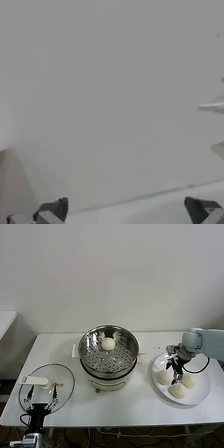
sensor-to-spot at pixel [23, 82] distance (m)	0.706
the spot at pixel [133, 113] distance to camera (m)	0.690
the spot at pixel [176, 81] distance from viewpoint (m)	0.681
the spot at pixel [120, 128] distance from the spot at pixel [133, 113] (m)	0.047
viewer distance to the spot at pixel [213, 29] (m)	0.672
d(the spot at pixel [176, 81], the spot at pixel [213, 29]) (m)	0.139
